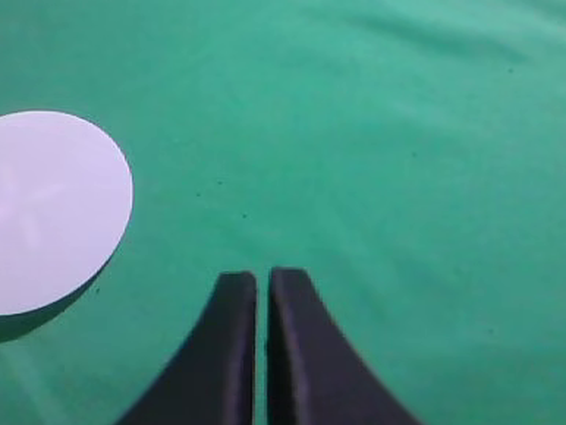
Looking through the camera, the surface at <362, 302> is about 0.336 m away.
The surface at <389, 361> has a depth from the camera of 0.324 m.
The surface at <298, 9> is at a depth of 0.416 m.
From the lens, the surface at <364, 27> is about 0.403 m away.
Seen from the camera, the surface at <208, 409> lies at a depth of 0.080 m.
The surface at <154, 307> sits 0.350 m from the camera.
